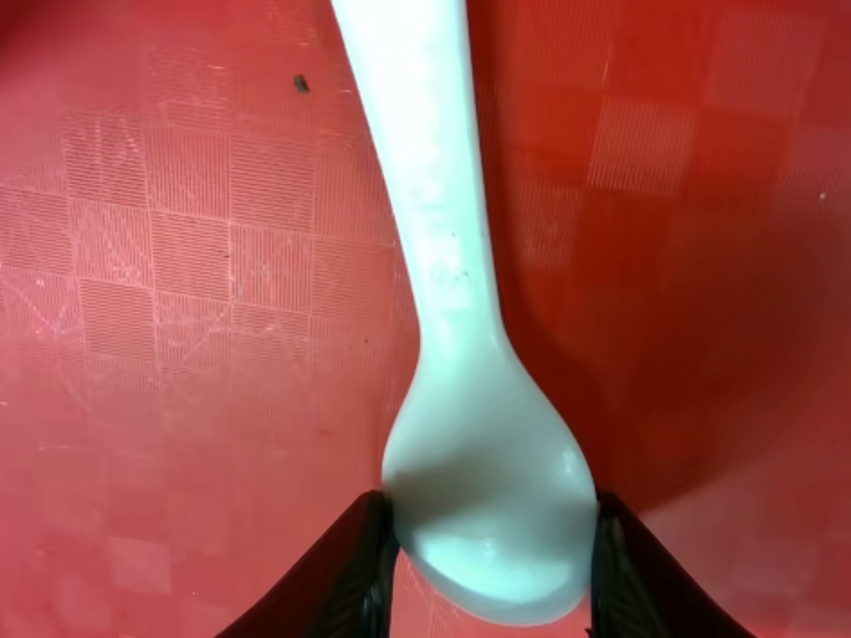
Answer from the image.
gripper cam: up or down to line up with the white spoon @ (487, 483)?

up

